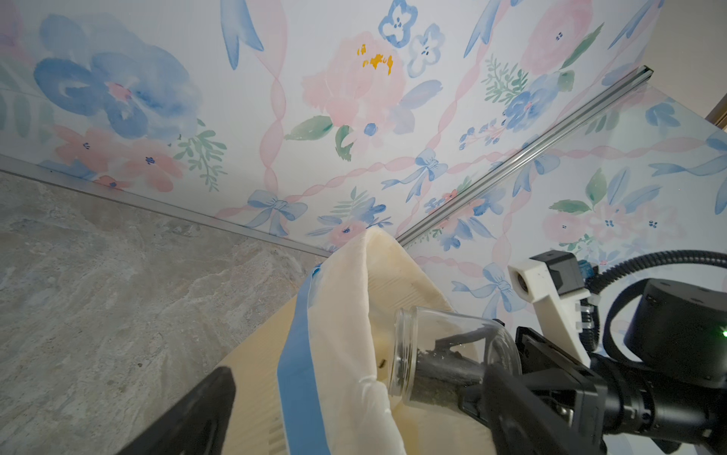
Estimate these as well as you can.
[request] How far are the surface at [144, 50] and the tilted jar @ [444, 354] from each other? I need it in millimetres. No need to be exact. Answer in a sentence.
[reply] The actual distance between the surface at [144, 50] and the tilted jar @ [444, 354] is close to 447 millimetres.
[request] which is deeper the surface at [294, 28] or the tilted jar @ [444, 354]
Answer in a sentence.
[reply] From the camera's viewpoint, the farther of the surface at [294, 28] and the tilted jar @ [444, 354] is the surface at [294, 28].
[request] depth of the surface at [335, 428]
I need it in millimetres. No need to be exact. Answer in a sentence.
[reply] The surface at [335, 428] lies at roughly 129 millimetres from the camera.
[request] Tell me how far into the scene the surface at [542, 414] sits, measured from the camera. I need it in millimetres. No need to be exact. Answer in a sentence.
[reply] The depth at the surface at [542, 414] is 70 millimetres.
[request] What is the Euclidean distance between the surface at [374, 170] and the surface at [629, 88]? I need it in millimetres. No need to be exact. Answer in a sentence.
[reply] The surface at [629, 88] lies at a distance from the surface at [374, 170] of about 722 millimetres.
